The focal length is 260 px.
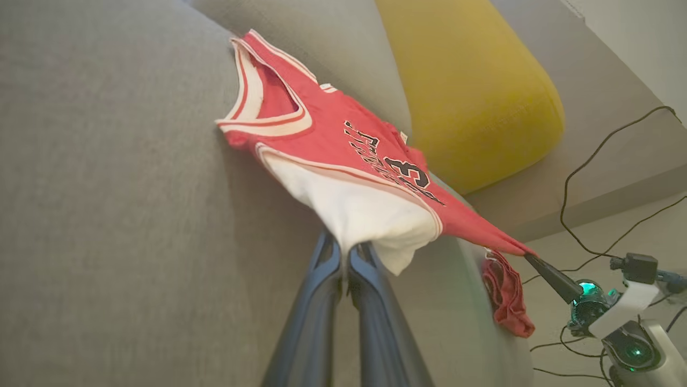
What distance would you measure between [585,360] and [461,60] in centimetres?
97.3

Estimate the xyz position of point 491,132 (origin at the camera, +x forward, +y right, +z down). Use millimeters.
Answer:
(693, 393, -193)

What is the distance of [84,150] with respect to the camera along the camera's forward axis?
13.9 centimetres

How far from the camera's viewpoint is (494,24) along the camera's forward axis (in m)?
0.763

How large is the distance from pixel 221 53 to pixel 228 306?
9.45 inches

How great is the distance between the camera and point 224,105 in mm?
225

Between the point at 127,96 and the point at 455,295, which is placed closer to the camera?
the point at 127,96

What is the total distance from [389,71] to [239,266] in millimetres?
746

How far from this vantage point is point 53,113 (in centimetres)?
13.6

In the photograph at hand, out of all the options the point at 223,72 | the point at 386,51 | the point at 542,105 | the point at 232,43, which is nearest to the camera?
the point at 223,72

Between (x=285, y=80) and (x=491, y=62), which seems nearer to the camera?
(x=285, y=80)

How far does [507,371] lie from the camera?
1.507 feet

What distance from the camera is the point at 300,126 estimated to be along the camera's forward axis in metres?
0.241

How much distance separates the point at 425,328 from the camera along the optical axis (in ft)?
1.000

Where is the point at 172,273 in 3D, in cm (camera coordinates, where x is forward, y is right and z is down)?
(14.6, -9.7, 3.9)

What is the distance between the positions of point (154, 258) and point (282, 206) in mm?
98

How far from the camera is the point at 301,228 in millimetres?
226
